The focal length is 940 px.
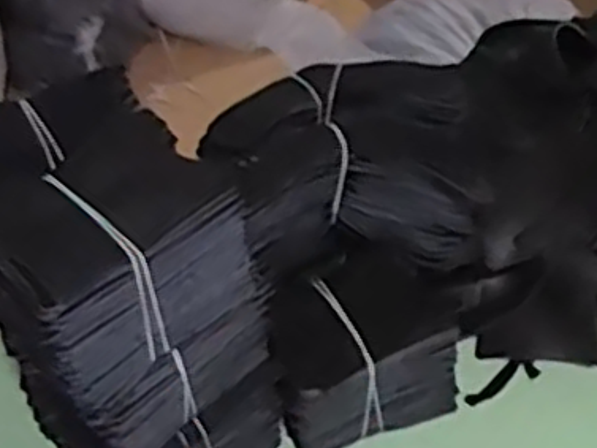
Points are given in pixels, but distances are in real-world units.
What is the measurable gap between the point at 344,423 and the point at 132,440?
0.562 feet

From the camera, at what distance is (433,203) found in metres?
0.668

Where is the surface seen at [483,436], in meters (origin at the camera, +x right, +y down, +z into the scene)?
(0.135, 0.155, 0.684)

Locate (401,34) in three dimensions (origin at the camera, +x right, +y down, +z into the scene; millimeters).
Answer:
(120, -222, 1101)

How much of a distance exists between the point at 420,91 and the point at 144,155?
11.14 inches

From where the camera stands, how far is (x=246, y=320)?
1.865 ft

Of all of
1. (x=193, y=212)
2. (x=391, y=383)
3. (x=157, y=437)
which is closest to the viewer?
(x=193, y=212)

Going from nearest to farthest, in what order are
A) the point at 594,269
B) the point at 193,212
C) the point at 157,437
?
the point at 193,212 < the point at 157,437 < the point at 594,269

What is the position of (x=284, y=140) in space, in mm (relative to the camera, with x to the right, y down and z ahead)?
(-10, -59, 662)

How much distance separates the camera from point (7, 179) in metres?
0.504

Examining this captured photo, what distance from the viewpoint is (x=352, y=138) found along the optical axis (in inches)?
27.87

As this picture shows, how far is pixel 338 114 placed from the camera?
70.7 centimetres

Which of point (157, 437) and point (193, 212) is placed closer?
point (193, 212)

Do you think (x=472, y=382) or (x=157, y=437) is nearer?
(x=157, y=437)

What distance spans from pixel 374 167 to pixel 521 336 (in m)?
0.180

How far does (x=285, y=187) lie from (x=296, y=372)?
125mm

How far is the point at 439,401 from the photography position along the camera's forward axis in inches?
26.91

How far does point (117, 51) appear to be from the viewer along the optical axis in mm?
2243

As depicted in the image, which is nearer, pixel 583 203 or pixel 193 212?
pixel 193 212

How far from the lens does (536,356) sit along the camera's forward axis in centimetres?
72.3

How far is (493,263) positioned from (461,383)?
3.76 inches

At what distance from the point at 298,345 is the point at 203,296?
130 mm

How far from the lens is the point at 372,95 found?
71.5 centimetres
